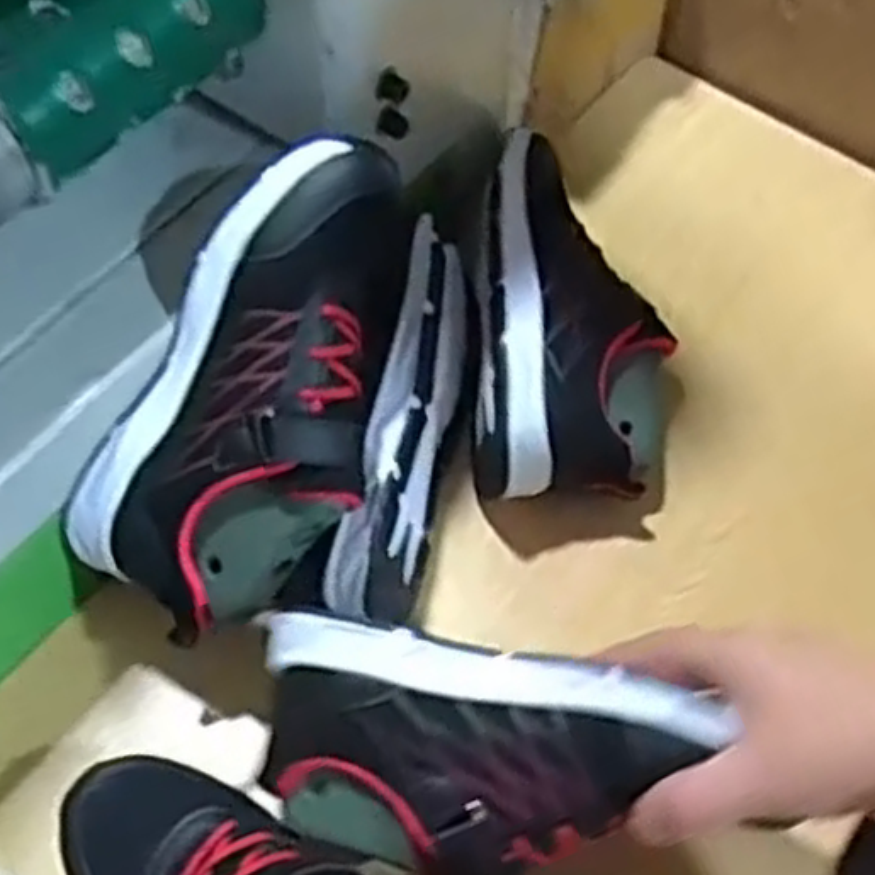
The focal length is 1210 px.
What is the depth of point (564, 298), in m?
0.646
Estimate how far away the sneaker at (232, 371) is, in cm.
58.7
